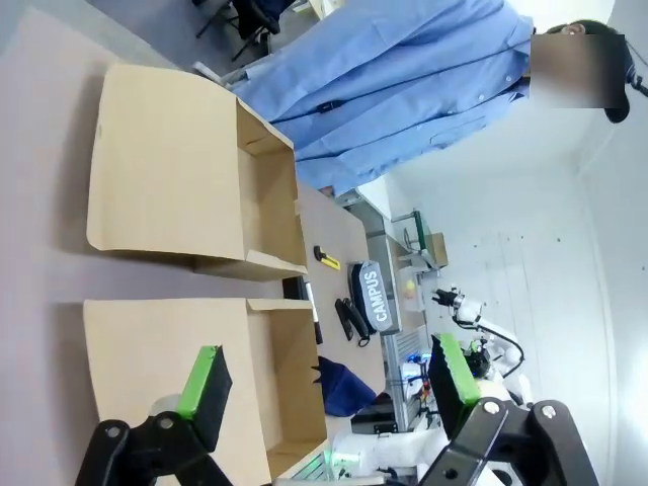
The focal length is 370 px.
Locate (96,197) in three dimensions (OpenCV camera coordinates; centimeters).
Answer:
(-22.2, -4.9, 30.9)

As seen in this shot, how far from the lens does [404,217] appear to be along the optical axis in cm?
218.0

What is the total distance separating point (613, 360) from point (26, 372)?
14.578 feet

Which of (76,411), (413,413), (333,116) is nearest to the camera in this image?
(76,411)

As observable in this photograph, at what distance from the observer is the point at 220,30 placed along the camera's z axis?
86.16 inches

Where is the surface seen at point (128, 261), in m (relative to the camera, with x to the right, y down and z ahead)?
(-0.218, 0.015, 0.369)

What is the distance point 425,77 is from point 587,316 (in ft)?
12.160

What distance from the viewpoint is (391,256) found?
209.4 cm

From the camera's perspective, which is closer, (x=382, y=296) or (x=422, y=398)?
(x=382, y=296)

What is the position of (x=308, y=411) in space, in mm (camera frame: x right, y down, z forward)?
(-26, 271, 569)

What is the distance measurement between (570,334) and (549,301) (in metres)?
0.448

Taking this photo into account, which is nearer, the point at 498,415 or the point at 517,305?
the point at 498,415

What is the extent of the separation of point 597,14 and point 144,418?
329.3cm

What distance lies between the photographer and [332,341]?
2.721ft

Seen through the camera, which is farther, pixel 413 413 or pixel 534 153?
pixel 534 153

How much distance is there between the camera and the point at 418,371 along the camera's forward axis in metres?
2.341

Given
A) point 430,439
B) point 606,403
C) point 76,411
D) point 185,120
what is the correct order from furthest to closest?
point 606,403 → point 430,439 → point 185,120 → point 76,411

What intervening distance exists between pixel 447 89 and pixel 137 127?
0.645 meters

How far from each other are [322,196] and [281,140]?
36.1cm

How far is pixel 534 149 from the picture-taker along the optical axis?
130.67 inches

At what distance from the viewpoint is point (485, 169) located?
367.0 centimetres

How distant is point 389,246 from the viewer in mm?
2105

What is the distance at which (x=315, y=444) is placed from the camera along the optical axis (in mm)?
523
